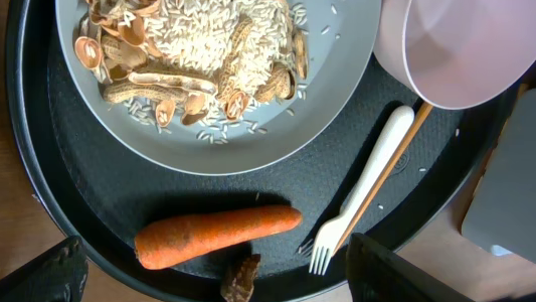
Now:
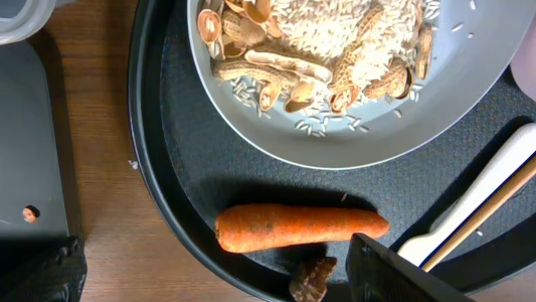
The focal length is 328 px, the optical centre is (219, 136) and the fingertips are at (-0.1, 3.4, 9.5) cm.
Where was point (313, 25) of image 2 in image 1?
[188, 42]
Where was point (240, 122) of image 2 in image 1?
[140, 141]
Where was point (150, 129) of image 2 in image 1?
[47, 162]
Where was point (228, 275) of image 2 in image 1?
[158, 292]
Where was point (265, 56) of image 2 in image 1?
[150, 76]
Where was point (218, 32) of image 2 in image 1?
[100, 57]
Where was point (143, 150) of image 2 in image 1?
[41, 184]
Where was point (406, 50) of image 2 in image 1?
[285, 55]
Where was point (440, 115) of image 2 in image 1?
[327, 108]
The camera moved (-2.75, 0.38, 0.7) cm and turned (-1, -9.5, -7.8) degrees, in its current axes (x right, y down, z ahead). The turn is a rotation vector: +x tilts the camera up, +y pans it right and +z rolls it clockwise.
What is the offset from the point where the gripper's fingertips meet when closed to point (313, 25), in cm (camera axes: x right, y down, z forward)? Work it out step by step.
Same point in image 1: (188, 42)
Lens distortion: small
Without the rotation = (188, 42) rotated by (1, 9.5, 7.8) degrees = (256, 36)
Parallax in x = 256 - 313 = -57 px
Pixels from centre = 256 - 219 = 37 px
Depth = (focal length * move right - pixels from centre * move ahead) / parallax = (328 * (-2.75) - 37 * 0.7) / (-57) = (-902 - 25.9) / (-57) = -927.9 / (-57) = 16.3 cm
Right of the camera = (x - centre x) * depth / focal length = (313 - 219) * 16.3 / 328 = 4.7 cm
Down from the camera = (y - centre y) * depth / focal length = (25 - 136) * 16.3 / 328 = -5.5 cm
From the fingertips = (right, down, depth) - fingertips = (4.7, -5.5, 16.3) - (-0.1, 3.4, 9.5) = (4.8, -8.9, 6.8) cm
Between the fingers? no
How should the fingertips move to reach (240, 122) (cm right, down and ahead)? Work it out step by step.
Same point in image 1: (140, 141)
Lens distortion: small
Without the rotation = (140, 141) rotated by (1, 9.5, 7.8) degrees = (196, 128)
Parallax in x = 196 - 240 = -44 px
Pixels from centre = 196 - 219 = -23 px
Depth = (focal length * move right - pixels from centre * move ahead) / parallax = (328 * (-2.75) - (-23) * 0.7) / (-44) = (-902 - (-16.1)) / (-44) = -885.9 / (-44) = 20.1 cm
Right of the camera = (x - centre x) * depth / focal length = (240 - 219) * 20.1 / 328 = 1.3 cm
Down from the camera = (y - centre y) * depth / focal length = (122 - 136) * 20.1 / 328 = -0.9 cm
From the fingertips = (right, down, depth) - fingertips = (1.3, -0.9, 20.1) - (-0.1, 3.4, 9.5) = (1.4, -4.3, 10.6) cm
Between the fingers? no
